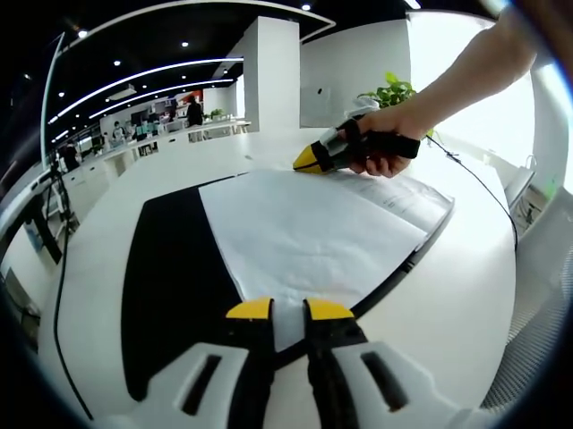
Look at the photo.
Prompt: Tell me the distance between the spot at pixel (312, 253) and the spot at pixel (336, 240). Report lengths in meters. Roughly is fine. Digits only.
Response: 0.03

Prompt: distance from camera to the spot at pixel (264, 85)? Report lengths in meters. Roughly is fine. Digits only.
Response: 2.29

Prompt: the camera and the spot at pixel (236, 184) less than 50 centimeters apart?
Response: Yep

